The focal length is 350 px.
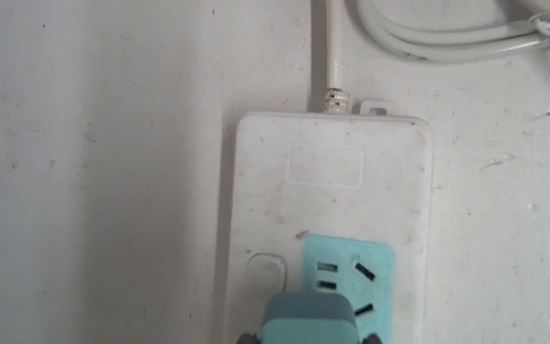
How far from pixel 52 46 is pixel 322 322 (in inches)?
8.53

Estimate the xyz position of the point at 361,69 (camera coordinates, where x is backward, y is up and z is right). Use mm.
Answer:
(-157, 45, 40)

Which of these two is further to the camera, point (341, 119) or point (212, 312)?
point (212, 312)

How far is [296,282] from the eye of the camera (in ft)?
0.46

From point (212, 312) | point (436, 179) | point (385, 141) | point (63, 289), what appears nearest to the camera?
point (385, 141)

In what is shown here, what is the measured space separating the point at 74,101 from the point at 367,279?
0.609 ft

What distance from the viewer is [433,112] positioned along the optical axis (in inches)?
5.79

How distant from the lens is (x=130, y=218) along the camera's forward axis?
0.20 m

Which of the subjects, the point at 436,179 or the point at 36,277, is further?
the point at 36,277

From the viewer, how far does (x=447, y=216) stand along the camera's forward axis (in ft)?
0.48

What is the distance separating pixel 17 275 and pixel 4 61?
12.1 centimetres

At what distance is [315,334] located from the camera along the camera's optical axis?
0.09 m

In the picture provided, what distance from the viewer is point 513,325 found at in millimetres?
140

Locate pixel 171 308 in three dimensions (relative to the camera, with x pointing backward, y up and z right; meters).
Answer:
(-0.193, -0.065, -0.052)

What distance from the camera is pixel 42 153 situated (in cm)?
22.0

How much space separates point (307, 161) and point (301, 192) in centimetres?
1.2

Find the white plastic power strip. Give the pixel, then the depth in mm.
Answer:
[330, 179], 134 mm

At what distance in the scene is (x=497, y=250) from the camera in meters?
0.14
